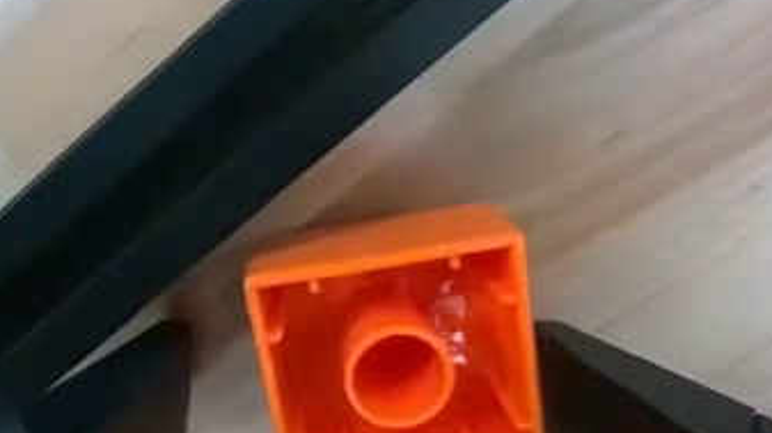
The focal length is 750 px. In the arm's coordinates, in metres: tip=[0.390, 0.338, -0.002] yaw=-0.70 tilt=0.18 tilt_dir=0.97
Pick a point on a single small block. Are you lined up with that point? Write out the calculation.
Single small block: at (397, 390)
Where the gripper would land: (363, 349)
Gap right in the picture ≈ 0.003 m
Gap up in the picture ≈ 0.001 m
Picture right, in the arm's axes = (cos(yaw), sin(yaw)) = (cos(-0.70), sin(-0.70)) = (0.765, -0.644)
Picture up, in the arm's axes = (-sin(yaw), cos(yaw)) = (0.644, 0.765)
Move = gap right * picture right + gap up * picture up = 0.003 * (0.765, -0.644) + 0.001 * (0.644, 0.765) = (0.003, -0.001) m
Target = tip + move = (0.390, 0.338) + (0.003, -0.001) = (0.393, 0.337) m
Distance to move = sqrt(0.003^2 + (-0.001)^2) = 0.003 m
Lined up (within 0.02 m)? 0.003 < 0.02, so yes
